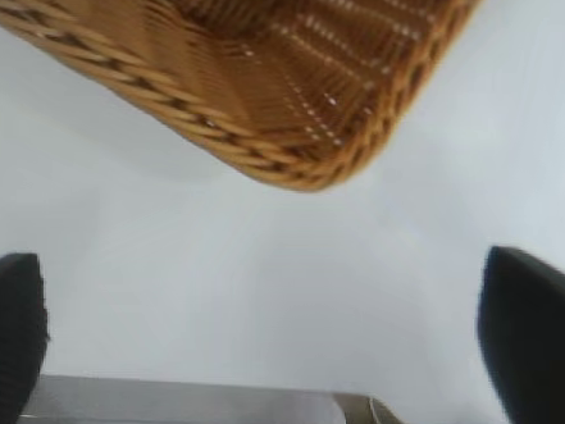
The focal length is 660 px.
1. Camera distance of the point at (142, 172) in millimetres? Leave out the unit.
316
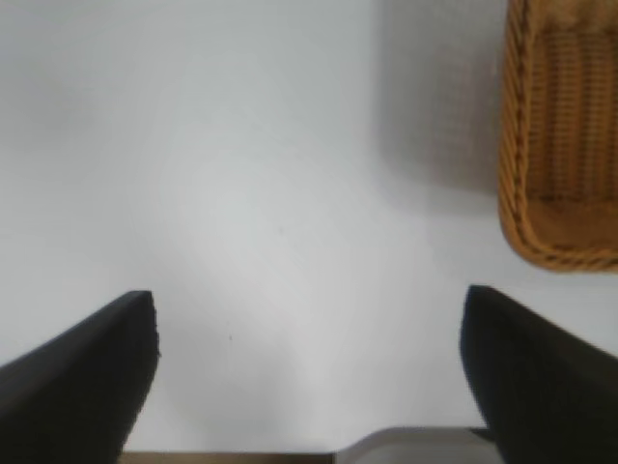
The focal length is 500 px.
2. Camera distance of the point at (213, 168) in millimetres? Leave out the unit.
368
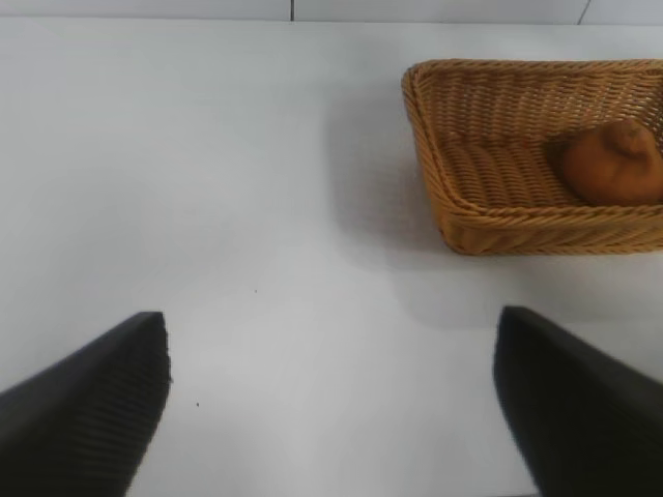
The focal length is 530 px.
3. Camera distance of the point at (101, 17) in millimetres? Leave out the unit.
641
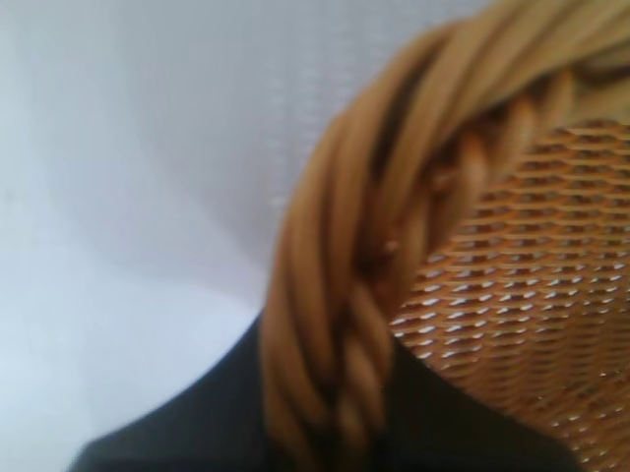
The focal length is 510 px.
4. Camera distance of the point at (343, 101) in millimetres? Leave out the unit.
190
